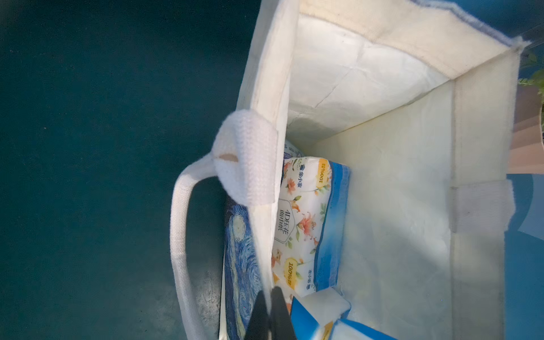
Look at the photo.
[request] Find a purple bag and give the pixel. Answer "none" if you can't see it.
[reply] none
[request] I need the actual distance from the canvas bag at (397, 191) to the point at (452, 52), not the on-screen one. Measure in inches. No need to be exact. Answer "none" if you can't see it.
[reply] 5
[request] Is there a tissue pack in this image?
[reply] yes
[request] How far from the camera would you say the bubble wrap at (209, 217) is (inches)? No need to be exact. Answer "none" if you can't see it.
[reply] none
